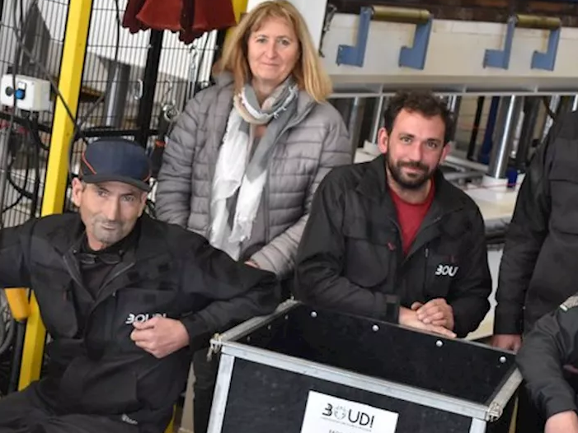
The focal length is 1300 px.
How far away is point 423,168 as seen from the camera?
3.35m

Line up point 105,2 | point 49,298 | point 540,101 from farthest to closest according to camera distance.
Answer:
1. point 540,101
2. point 105,2
3. point 49,298

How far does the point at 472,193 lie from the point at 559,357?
2959mm

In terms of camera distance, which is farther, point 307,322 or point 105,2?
point 105,2

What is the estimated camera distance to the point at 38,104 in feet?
12.2

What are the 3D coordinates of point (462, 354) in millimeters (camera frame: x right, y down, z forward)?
(446, 354, 3307)

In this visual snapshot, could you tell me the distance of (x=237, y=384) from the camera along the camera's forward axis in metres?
2.90

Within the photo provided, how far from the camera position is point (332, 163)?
3.68 meters

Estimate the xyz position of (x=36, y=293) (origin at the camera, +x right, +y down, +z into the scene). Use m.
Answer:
(-0.65, 0.20, 3.33)

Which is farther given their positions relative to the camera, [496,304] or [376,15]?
[376,15]

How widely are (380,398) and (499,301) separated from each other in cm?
93

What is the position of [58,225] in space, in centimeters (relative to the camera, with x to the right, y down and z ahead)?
(-59, 2, 333)

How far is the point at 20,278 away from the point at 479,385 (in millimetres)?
1214

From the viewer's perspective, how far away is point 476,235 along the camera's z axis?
3.52 metres

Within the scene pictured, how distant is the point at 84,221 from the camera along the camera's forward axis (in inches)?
129

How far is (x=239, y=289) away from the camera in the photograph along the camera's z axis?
3.34m

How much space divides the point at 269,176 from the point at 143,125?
56cm

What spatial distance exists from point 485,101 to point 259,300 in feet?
19.6

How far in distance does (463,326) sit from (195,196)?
0.85 metres

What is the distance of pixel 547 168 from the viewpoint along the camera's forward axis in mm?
3532

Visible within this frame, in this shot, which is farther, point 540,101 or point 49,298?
point 540,101

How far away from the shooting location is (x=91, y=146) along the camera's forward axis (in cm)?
325

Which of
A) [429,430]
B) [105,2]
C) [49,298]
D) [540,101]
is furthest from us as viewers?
[540,101]
